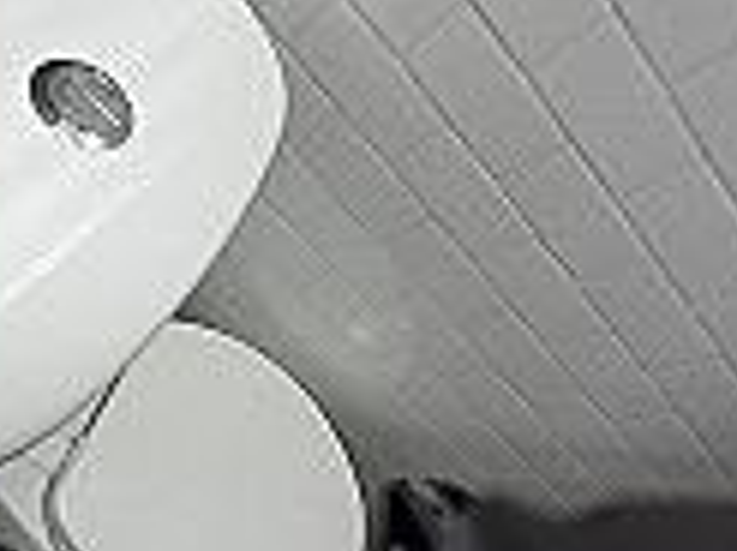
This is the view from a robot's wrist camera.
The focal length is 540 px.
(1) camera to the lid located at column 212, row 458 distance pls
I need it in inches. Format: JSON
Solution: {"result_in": 26.0}
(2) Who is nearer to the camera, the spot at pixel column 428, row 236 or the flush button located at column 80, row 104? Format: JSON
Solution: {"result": "flush button located at column 80, row 104"}
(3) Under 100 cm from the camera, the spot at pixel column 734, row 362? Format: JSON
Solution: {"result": true}
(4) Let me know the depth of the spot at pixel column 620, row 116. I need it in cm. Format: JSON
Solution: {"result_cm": 48.0}
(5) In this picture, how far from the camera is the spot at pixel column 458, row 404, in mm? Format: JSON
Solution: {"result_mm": 800}
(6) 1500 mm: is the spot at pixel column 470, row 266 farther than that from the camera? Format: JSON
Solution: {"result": false}
